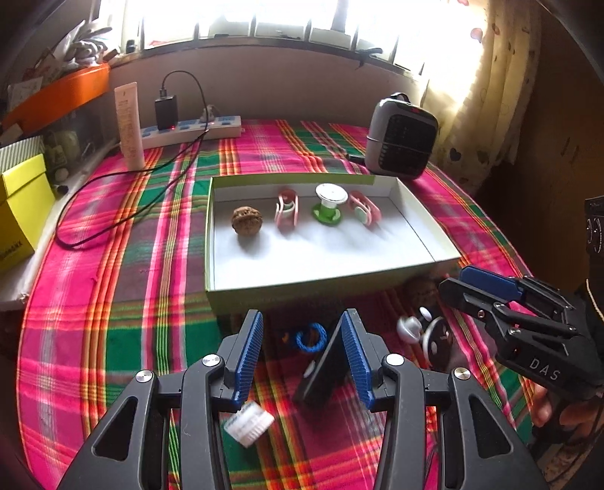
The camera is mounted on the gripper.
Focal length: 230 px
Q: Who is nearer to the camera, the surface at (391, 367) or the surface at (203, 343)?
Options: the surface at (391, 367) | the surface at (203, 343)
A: the surface at (391, 367)
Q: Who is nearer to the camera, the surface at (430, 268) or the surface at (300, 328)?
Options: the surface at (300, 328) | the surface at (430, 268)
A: the surface at (300, 328)
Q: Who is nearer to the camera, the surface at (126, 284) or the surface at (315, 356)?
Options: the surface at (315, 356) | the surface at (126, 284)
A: the surface at (315, 356)
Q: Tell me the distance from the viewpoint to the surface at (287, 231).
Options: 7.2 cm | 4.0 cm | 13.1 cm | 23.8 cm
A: 23.8 cm
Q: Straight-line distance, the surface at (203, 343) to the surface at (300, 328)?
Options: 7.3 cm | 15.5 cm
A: 7.3 cm
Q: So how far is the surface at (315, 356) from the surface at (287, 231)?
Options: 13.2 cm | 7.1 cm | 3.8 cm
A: 13.2 cm
